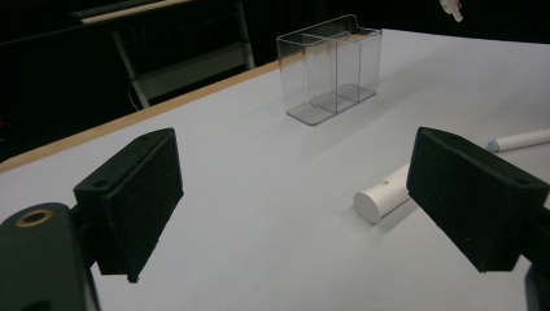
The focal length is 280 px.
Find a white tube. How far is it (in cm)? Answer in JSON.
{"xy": [376, 201], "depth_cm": 21.1}
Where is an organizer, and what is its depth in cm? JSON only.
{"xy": [328, 52], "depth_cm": 31.7}
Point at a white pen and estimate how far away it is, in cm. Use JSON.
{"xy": [535, 138], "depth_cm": 26.6}
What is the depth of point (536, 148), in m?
0.267
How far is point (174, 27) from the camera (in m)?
1.824
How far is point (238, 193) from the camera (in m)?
0.274
